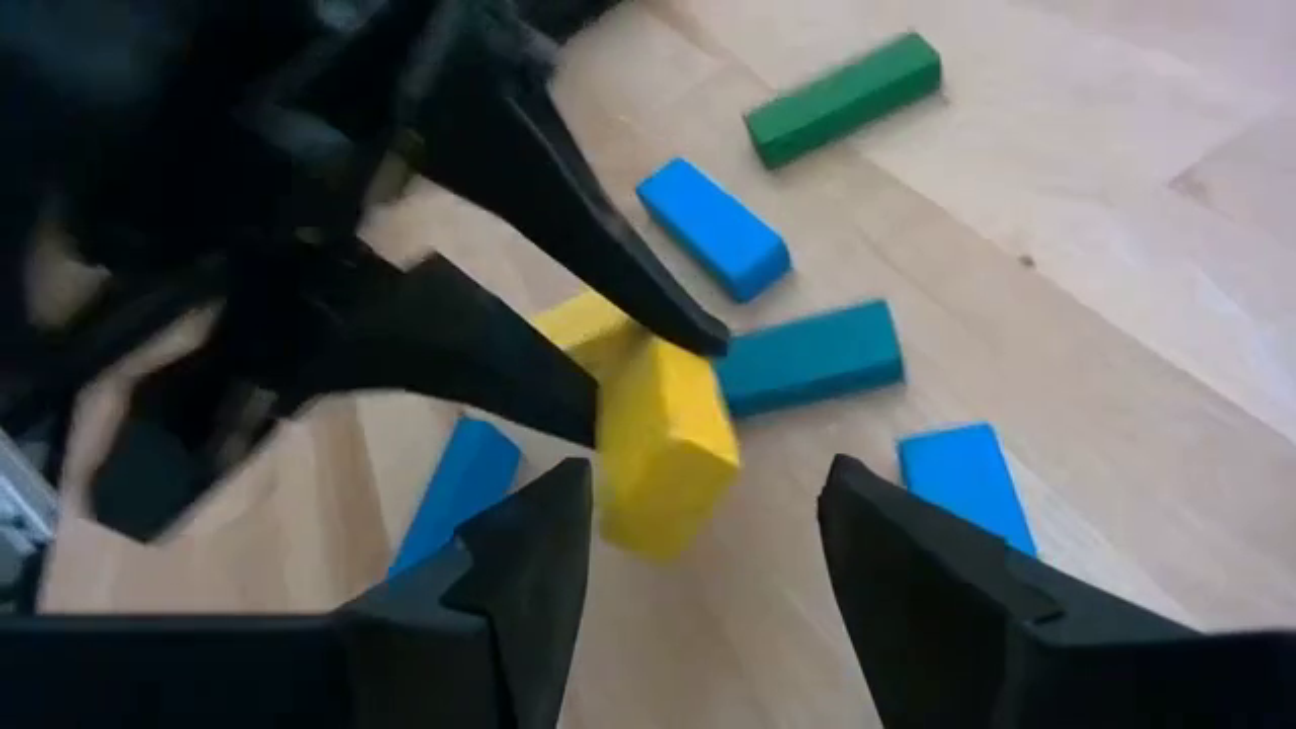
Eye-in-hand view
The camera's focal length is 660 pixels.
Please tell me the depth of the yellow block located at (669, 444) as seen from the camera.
11.0 centimeters
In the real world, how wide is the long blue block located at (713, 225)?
2.7 centimeters
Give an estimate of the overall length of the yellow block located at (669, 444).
4.3 centimeters
